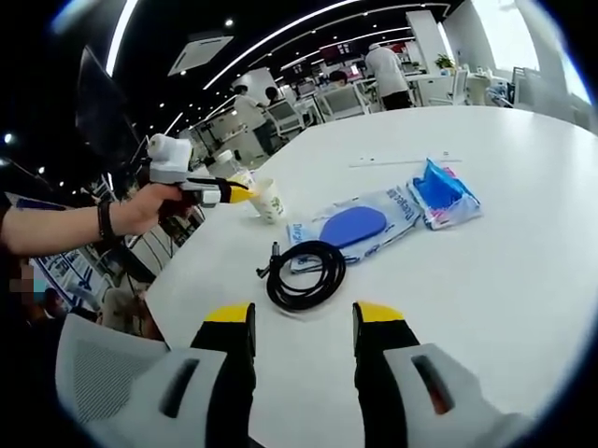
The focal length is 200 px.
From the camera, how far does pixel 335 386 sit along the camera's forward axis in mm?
143

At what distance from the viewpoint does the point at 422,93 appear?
1882 mm

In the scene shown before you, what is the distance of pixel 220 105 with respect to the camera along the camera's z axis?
15.421ft

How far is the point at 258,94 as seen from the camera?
455.1cm

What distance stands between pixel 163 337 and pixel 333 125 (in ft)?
3.558

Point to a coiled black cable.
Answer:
[306, 274]

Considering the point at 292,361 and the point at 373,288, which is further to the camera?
the point at 373,288

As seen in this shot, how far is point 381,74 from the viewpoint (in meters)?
1.708

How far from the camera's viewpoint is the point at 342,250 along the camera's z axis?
28.3 centimetres

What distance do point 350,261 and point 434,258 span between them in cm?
11.4

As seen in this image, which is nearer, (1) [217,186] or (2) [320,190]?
(1) [217,186]

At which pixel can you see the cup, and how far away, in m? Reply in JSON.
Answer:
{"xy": [269, 200], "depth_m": 0.397}

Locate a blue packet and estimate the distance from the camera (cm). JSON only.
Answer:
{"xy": [447, 192], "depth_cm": 23.8}

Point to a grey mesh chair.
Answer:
[92, 364]

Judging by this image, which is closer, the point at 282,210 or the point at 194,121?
the point at 282,210

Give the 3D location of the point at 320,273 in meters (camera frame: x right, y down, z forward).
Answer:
(0.026, 0.075, 0.270)

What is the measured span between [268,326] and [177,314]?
23.4 cm

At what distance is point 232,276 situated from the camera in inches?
13.51

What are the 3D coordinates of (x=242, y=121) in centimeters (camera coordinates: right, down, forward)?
(-111.2, -183.6, 321.9)

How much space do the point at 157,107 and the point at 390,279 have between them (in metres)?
5.720

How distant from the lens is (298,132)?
2.884 meters
